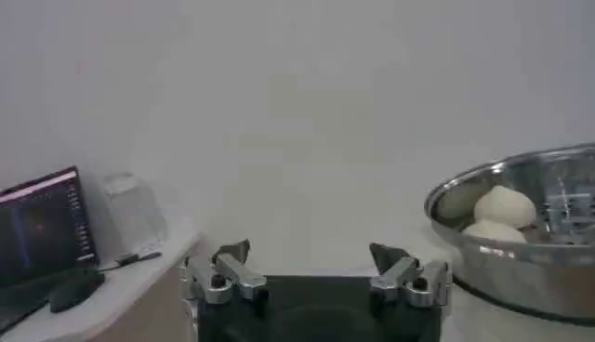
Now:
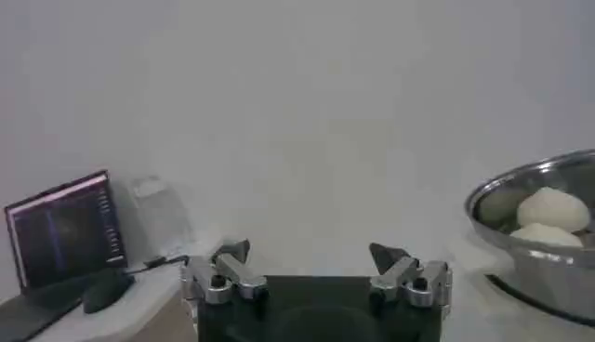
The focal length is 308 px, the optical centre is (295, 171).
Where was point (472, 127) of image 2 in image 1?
[439, 128]
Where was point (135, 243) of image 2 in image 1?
[107, 241]
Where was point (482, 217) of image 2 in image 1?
[439, 216]
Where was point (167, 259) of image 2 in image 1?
[140, 257]
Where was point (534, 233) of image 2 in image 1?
[483, 230]
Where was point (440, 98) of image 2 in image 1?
[409, 99]
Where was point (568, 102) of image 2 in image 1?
[525, 106]
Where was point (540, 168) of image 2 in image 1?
[493, 168]
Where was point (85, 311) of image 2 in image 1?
[52, 311]
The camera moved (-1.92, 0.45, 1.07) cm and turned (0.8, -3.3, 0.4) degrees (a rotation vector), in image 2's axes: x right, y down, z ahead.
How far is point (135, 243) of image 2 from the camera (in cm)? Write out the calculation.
Match in image 1: (107, 241)
Lens distortion: small
Corrected for the turn = (107, 241) rotated by (-0.8, 3.3, -0.4) degrees = (130, 244)
Parallax in x = 130 - 135 = -5 px, too small to triangulate
Depth ≈ 84.8 cm
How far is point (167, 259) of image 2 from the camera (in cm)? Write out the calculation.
Match in image 1: (140, 257)
Lens distortion: small
Corrected for the turn = (140, 257) rotated by (-0.8, 3.3, -0.4) degrees = (162, 260)
Parallax in x = 162 - 167 = -5 px, too small to triangulate
Depth ≈ 72.3 cm
